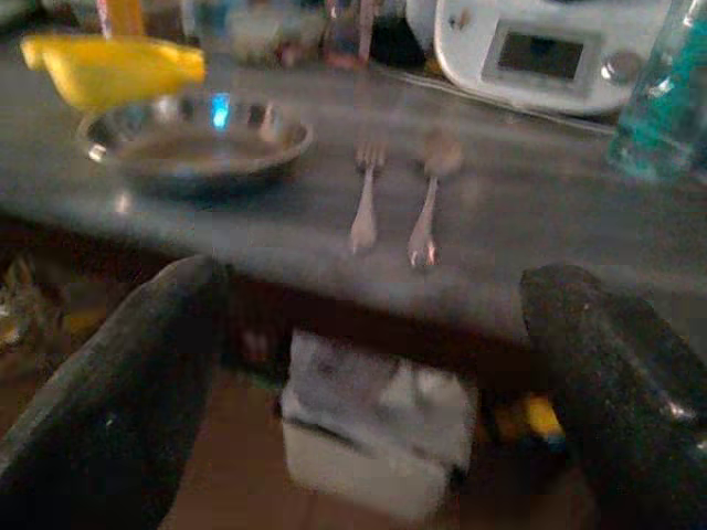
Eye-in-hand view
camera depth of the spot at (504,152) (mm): 422
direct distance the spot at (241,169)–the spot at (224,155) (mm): 81
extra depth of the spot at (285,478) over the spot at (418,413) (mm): 170
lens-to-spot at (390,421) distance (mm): 697
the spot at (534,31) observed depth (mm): 525
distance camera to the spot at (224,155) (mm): 356
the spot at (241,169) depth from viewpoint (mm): 285
